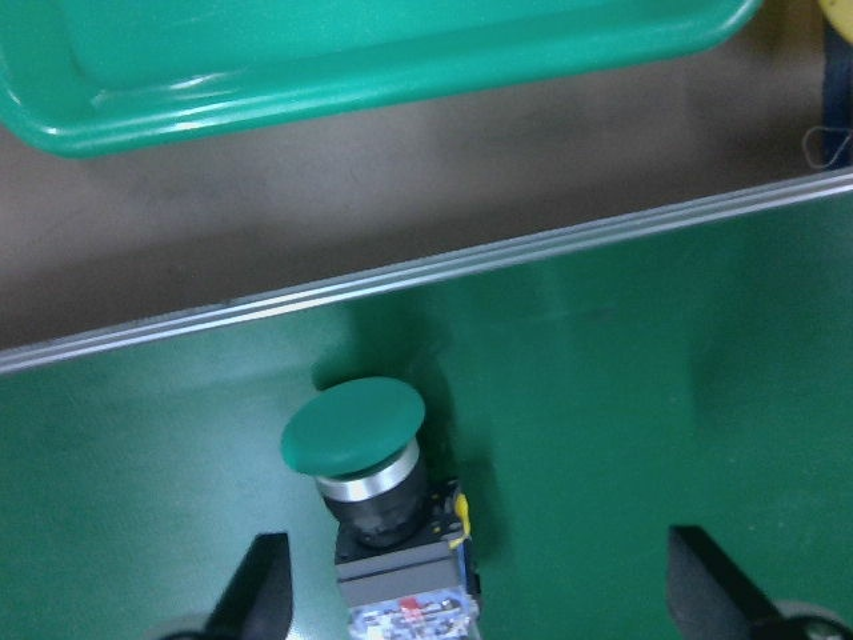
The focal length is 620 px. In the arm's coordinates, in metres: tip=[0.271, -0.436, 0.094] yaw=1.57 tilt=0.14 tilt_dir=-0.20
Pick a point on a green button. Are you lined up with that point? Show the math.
Green button: pixel (365, 419)
Spot straight below the gripper: (472, 507)
Gap right in the picture ≈ -0.028 m
Gap up in the picture ≈ 0.030 m
Picture right, in the arm's axes = (cos(yaw), sin(yaw)) = (cos(1.57), sin(1.57)) = (0.001, 1.000)
Picture up, in the arm's axes = (-sin(yaw), cos(yaw)) = (-1.000, 0.001)
Move = gap right · picture right + gap up · picture up = -0.028 · (0.001, 1.000) + 0.030 · (-1.000, 0.001) = (-0.030, -0.028) m
Target = tip + move = (0.271, -0.436) + (-0.030, -0.028) = (0.241, -0.464) m
Distance to move = √((-0.030)² + (-0.028)²) = 0.041 m
Lined up (within 0.02 m)? 0.041 ≥ 0.02, so no
